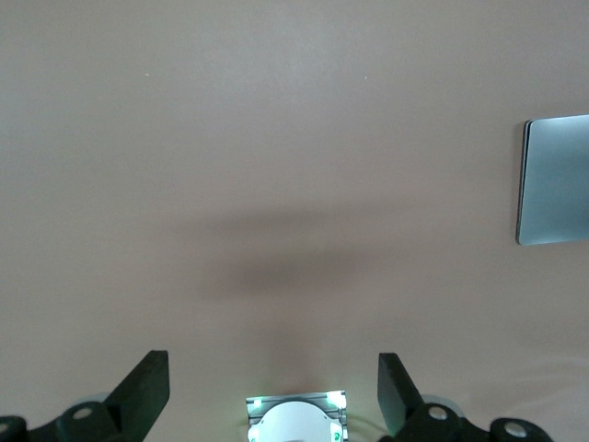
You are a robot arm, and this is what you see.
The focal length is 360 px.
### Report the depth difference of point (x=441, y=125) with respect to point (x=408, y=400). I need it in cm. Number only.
44.7

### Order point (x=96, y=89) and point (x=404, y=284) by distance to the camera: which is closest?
point (x=96, y=89)

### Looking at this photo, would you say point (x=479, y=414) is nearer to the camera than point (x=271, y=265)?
no

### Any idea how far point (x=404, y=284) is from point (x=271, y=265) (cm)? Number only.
23.9

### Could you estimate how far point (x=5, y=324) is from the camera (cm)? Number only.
63.8

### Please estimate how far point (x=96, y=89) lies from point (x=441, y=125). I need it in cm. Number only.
53.4

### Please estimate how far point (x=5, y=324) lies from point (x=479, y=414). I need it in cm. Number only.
91.6

